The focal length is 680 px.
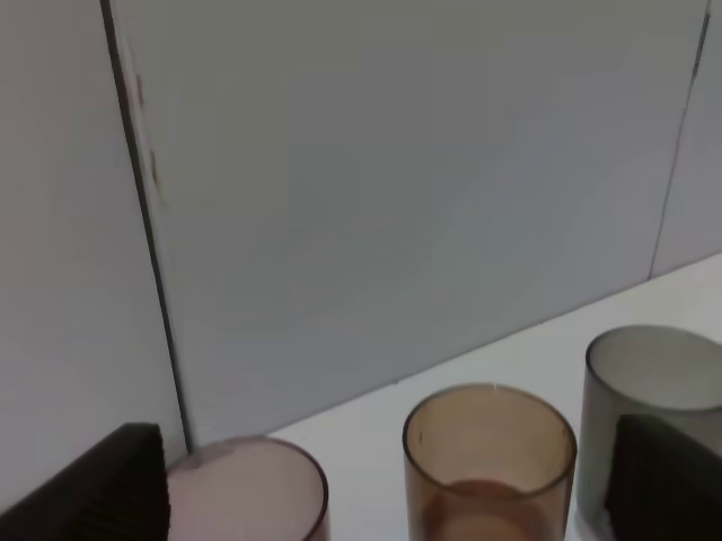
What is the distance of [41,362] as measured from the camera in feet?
1.242

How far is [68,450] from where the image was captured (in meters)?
0.404

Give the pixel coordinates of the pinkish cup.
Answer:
(254, 496)
